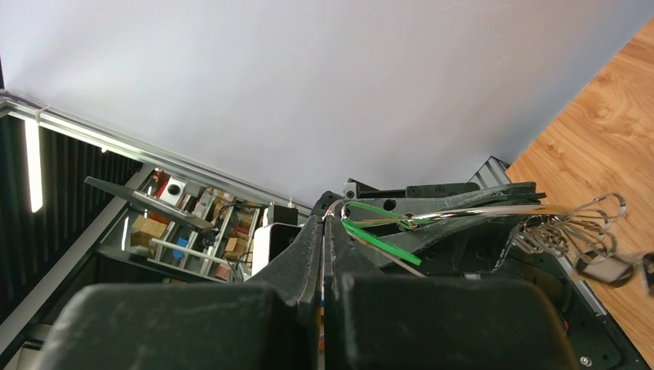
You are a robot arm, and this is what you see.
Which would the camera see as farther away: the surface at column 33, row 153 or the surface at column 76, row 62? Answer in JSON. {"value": "surface at column 33, row 153"}
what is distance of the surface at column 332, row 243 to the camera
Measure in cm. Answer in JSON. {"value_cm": 10.6}
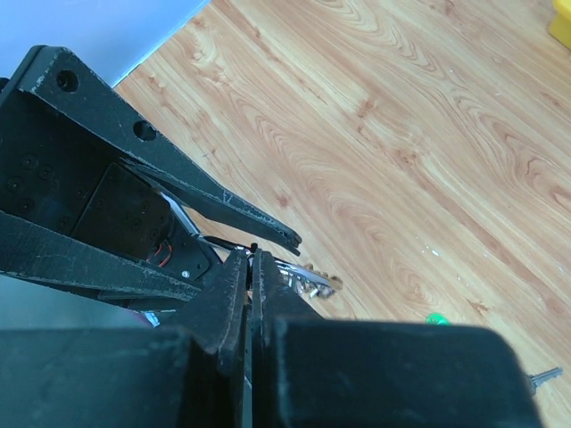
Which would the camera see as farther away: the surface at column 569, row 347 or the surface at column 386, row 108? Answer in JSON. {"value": "surface at column 386, row 108"}
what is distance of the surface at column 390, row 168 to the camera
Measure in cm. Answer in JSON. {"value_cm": 50.9}
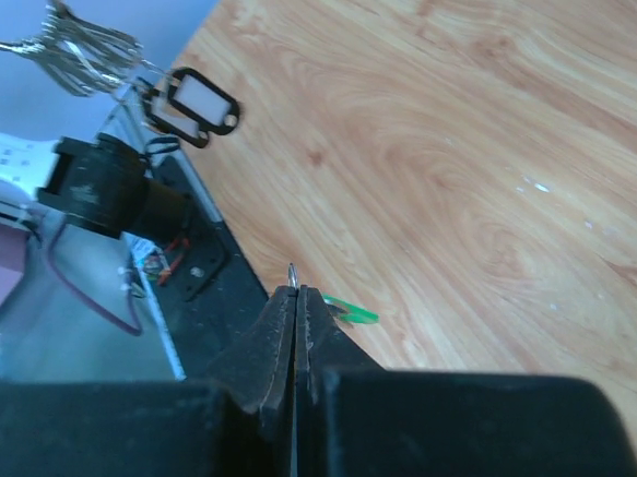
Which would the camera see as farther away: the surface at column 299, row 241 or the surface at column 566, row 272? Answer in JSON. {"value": "surface at column 299, row 241"}
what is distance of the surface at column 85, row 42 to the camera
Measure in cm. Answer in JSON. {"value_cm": 21.1}
